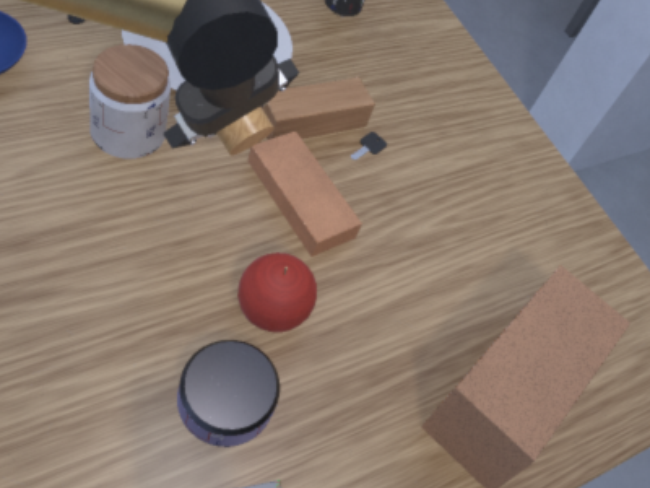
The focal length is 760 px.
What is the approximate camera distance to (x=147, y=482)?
25.23 inches

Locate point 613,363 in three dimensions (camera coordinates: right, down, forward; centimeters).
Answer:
(30.3, 12.4, 80.5)

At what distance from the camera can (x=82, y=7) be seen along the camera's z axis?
39.5cm

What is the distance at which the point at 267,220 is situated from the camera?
804 millimetres

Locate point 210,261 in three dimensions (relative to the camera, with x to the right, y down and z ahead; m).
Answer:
(-0.112, 0.015, 0.763)

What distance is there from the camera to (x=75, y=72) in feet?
2.80

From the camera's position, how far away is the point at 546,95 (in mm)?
1874

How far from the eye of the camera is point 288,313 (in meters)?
0.69

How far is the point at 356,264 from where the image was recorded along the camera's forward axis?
0.80 metres

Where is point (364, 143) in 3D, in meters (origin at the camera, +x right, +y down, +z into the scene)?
(0.047, -0.118, 0.890)

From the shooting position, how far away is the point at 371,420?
711 mm

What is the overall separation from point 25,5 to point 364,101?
41.6cm

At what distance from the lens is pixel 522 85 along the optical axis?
2.09 meters

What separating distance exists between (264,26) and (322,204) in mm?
386
